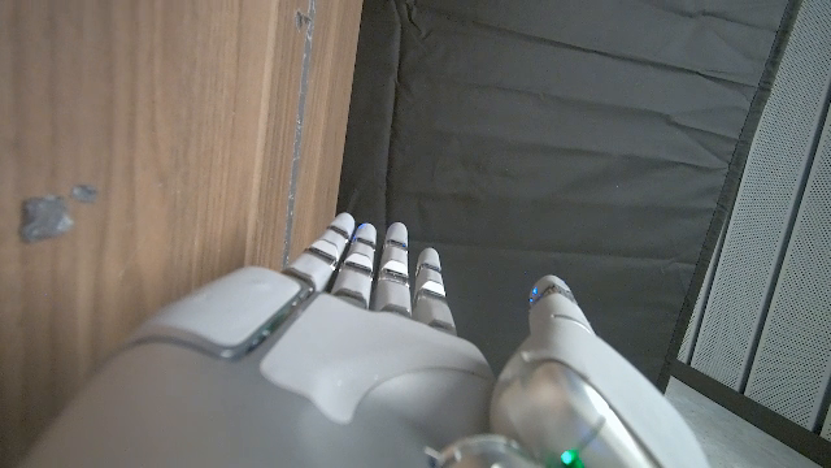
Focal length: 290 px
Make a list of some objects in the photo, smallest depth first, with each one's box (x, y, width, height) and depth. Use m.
brown wooden panel: [290, 0, 72, 259]; 0.368 m
black fabric sheet: [339, 0, 448, 380]; 0.587 m
white perforated panel: [678, 229, 47, 135]; 1.258 m

